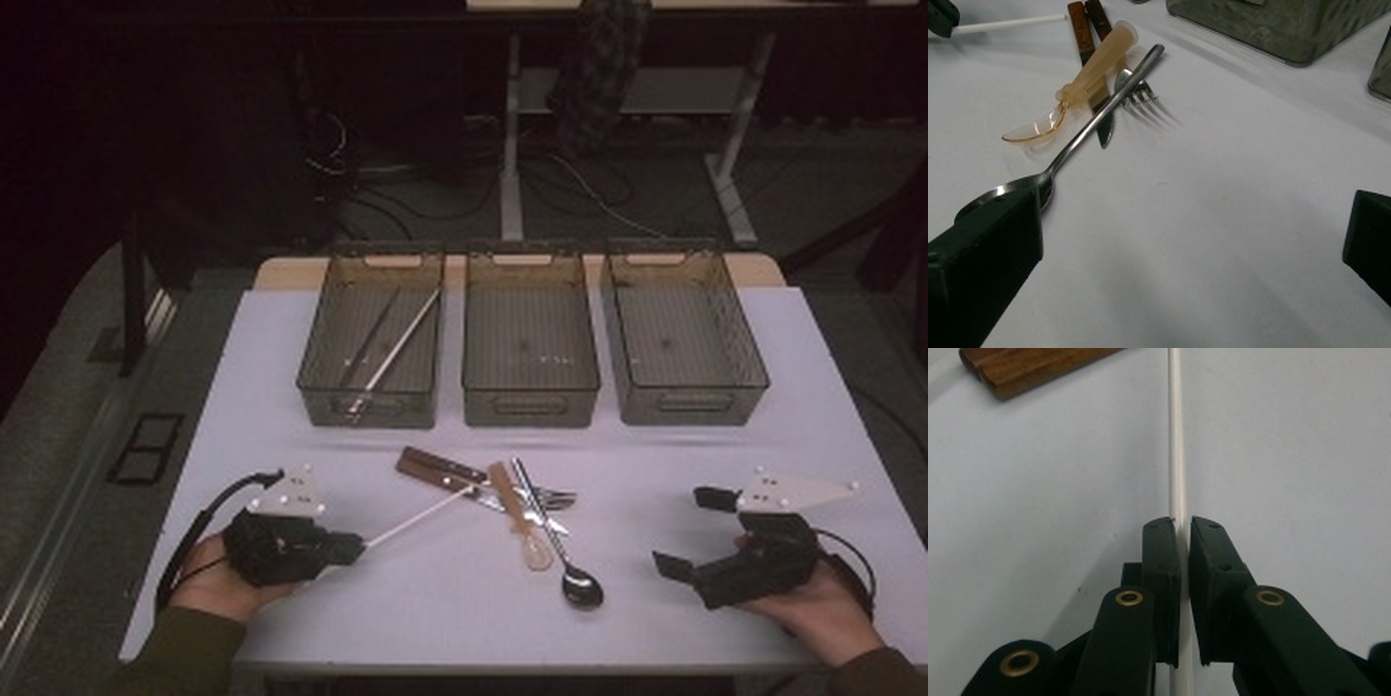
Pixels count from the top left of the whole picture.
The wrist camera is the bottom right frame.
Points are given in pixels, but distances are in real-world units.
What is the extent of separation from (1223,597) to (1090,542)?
6.6 cm

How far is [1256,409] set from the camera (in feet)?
0.549

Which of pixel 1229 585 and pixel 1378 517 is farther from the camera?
pixel 1378 517

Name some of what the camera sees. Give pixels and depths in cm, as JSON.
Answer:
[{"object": "wooden handle", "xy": [1035, 363], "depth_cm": 14.7}]

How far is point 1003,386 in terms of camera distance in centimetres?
14.0

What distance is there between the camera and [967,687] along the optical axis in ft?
0.164

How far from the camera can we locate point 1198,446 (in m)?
0.153

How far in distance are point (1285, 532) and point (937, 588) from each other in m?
0.134

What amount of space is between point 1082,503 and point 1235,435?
0.080 metres

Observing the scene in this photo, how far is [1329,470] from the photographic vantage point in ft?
0.513

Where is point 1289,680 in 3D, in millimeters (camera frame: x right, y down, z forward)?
(20, 25, 51)

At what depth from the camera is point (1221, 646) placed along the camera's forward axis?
7.8 cm

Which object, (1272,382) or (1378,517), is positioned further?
(1272,382)

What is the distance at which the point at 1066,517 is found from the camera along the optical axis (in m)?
0.130

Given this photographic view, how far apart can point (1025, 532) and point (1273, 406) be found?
134 millimetres

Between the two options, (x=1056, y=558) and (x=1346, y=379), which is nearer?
(x=1056, y=558)

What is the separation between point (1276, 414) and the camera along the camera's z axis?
16.8 centimetres

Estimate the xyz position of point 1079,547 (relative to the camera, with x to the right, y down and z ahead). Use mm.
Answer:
(-31, 10, 125)
